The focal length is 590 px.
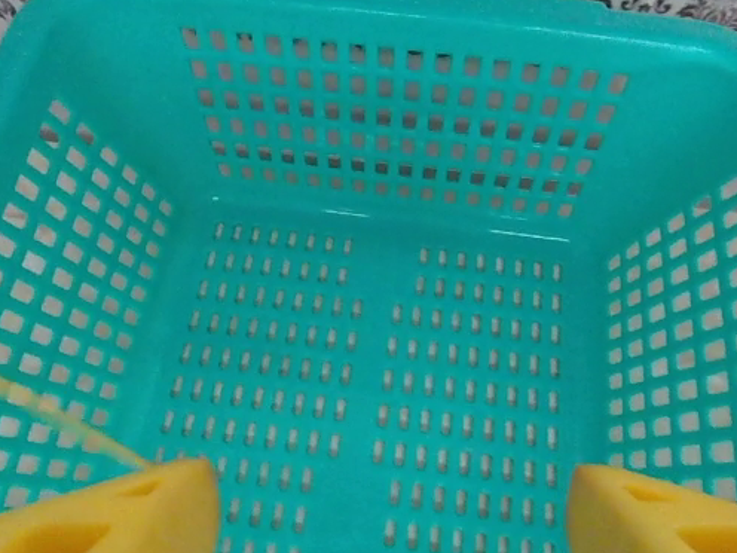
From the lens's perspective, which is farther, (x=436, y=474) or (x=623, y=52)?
(x=436, y=474)

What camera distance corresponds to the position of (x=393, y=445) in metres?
0.24

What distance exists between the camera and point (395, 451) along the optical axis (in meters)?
0.24

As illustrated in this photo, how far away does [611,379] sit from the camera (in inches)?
9.35

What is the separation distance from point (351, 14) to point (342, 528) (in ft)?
0.63

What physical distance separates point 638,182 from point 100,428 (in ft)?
0.77

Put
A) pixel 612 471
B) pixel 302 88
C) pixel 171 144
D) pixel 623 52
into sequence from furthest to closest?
pixel 171 144 > pixel 302 88 > pixel 623 52 > pixel 612 471

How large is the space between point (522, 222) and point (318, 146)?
0.326 feet

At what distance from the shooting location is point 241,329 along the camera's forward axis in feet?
0.86

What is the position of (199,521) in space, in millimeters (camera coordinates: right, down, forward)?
(-25, 37, 88)

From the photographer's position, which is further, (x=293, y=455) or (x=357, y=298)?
(x=357, y=298)

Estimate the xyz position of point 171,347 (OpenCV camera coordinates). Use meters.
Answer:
(-0.086, 0.031, 0.257)

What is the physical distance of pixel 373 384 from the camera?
25.1 cm

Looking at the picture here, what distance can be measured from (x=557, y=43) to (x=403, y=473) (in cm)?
17.2

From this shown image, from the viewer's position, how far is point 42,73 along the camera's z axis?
0.20 m

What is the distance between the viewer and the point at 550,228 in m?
0.27

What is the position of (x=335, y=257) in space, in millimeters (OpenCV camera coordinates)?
(-15, -9, 273)

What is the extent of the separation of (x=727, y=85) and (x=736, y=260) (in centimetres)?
6.0

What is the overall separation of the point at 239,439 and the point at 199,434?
17 mm

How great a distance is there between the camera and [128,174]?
0.24 meters

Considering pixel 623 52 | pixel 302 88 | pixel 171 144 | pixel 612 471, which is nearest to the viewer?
pixel 612 471

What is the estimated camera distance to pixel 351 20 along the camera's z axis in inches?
8.05
